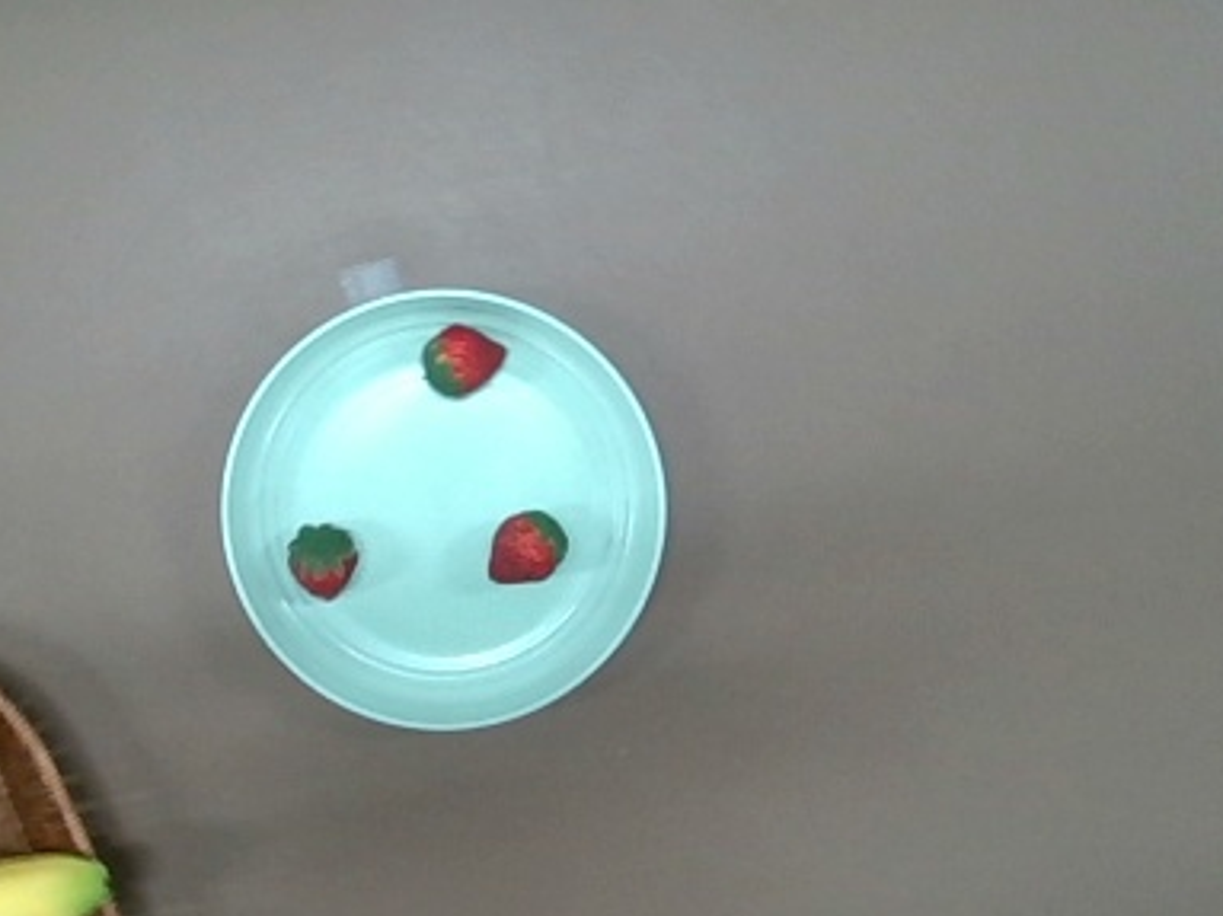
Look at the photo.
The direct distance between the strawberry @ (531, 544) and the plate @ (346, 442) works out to 98 millimeters.
